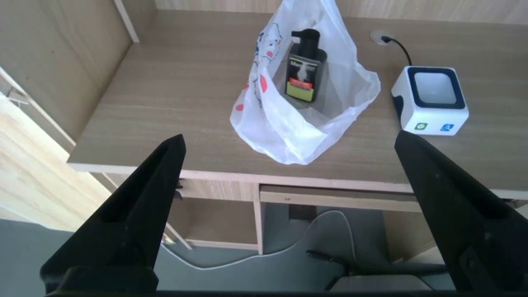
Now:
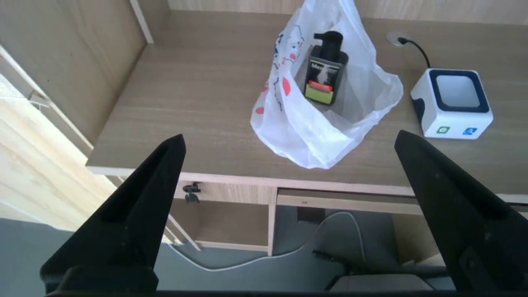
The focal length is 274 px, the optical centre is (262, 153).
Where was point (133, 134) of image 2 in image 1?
[115, 132]
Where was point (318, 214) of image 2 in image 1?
[310, 211]
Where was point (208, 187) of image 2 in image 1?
[190, 184]
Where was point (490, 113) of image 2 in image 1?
[466, 109]
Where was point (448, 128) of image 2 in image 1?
[425, 124]
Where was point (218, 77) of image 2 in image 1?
[201, 75]
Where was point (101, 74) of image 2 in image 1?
[84, 72]
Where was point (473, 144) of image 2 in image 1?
[451, 141]
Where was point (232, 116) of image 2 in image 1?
[214, 114]
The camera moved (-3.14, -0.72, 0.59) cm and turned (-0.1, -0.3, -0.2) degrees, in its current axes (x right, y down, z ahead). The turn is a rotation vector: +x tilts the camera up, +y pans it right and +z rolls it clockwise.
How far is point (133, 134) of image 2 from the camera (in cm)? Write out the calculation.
In image 1: (115, 132)
Lens distortion: small
Corrected for the turn = (115, 132) rotated by (0.1, 0.3, 0.2) degrees = (117, 131)
Disparity in x = 117 - 133 = -16 px
Pixels from centre = 117 - 262 = -145 px
Depth = (focal length × move right - pixels from centre × move ahead) / disparity = (274 × (-3.14) - (-145) × 0.59) / (-16) = (-860.36 - (-85.55)) / (-16) = -774.81 / (-16) = 48.4 cm
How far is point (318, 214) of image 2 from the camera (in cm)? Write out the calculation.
In image 1: (310, 211)
Lens distortion: small
Corrected for the turn = (310, 211) rotated by (0.1, 0.3, 0.2) degrees = (311, 211)
Disparity in x = 311 - 318 = -7 px, too small to triangulate
Estimated depth ≈ 113.7 cm
